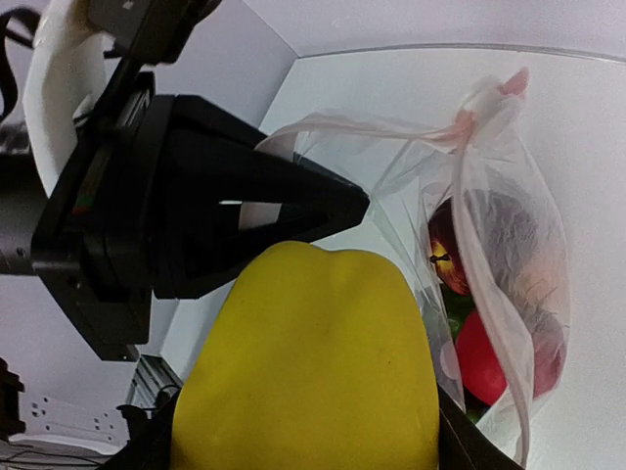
the point at (110, 121) vs the point at (583, 86) nearer: the point at (110, 121)
front-most of the point at (558, 124), the point at (291, 333): the point at (291, 333)
the point at (437, 46) or the point at (357, 354) farther away: the point at (437, 46)
the point at (522, 166) depth value: 0.332 metres
line length the point at (522, 166) to the point at (583, 86): 0.154 metres
